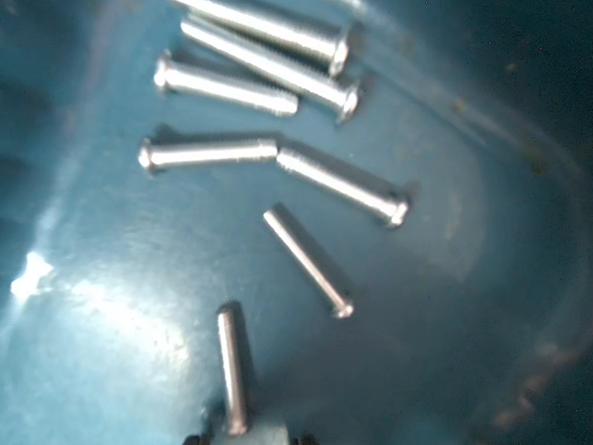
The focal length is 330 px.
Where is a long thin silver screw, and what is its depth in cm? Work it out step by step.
Pixel: (267, 62)
Opposite edges: (184, 34), (357, 106)
Apparent span = sqrt((357 - 184)^2 + (106 - 34)^2) = 187 px
True span ≈ 4.3 cm
Distance from the camera = focal length * true span / apparent span = 330 * 4.3 / 187 = 7.6 cm
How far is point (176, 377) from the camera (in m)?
0.10
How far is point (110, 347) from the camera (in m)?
0.10
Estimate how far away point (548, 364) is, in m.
0.09
